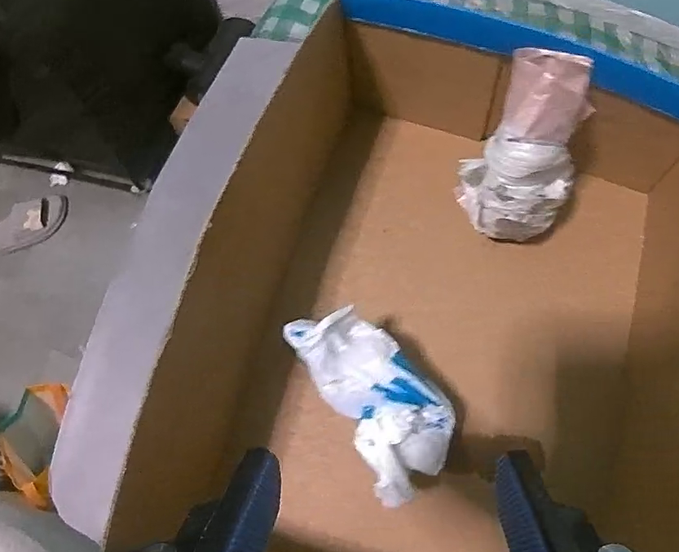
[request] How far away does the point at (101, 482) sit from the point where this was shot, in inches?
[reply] Around 11 inches.
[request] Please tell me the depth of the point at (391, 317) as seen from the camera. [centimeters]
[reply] About 29 centimeters from the camera.
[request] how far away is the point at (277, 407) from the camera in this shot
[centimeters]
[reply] Around 28 centimeters.
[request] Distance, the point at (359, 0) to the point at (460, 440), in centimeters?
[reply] Close to 25 centimeters.
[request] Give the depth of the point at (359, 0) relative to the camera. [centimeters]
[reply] About 25 centimeters.
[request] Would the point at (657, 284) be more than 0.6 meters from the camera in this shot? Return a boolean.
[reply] false
